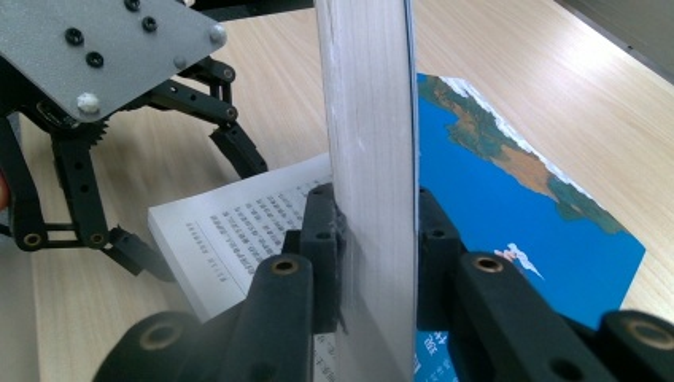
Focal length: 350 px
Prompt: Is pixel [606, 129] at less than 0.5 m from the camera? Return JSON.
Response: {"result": true}

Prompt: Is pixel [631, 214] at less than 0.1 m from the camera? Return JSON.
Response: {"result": false}

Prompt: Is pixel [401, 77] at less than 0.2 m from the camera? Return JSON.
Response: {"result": true}

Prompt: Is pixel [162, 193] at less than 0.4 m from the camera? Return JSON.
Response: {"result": true}

